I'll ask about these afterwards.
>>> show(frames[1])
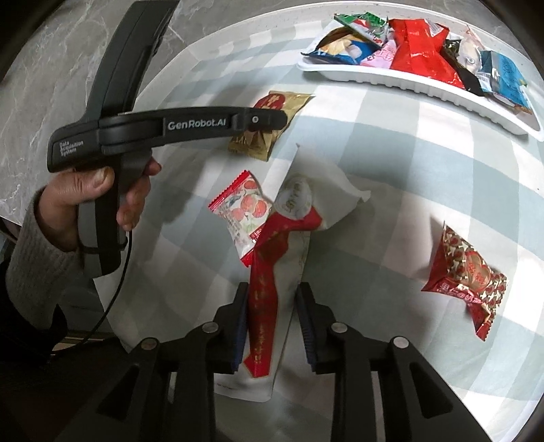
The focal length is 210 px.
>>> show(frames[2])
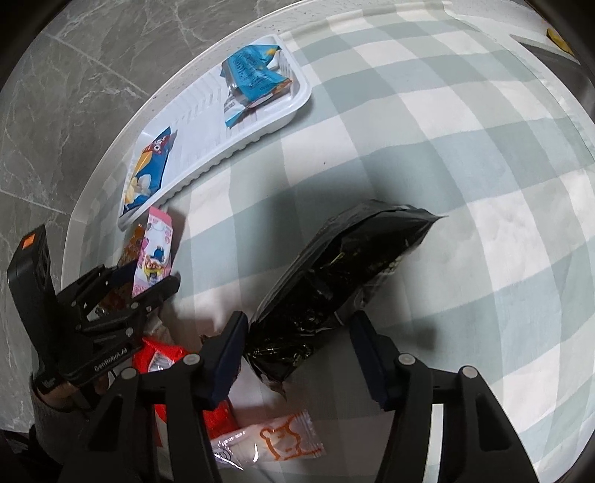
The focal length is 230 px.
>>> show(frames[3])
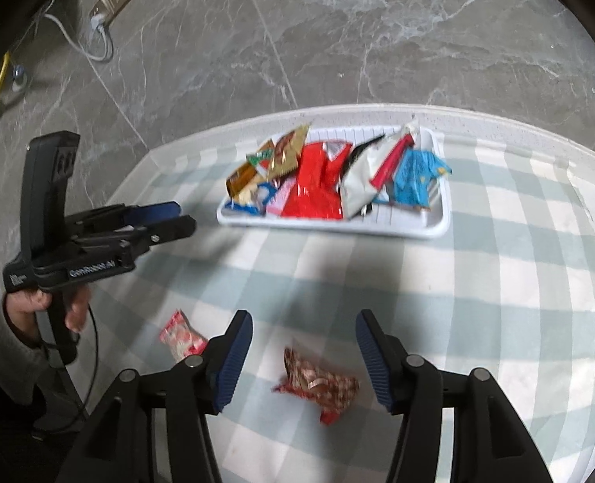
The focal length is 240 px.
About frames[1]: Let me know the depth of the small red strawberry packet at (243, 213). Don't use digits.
one hundred fifty millimetres
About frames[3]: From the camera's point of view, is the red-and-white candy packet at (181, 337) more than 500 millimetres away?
no
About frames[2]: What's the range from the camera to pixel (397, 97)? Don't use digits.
one hundred thirty-nine millimetres
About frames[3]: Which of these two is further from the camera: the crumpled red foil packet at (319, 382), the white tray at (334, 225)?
the white tray
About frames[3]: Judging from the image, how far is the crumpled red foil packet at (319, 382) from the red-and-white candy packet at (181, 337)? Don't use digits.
one hundred sixty-two millimetres
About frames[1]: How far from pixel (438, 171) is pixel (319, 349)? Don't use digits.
one hundred forty-one millimetres
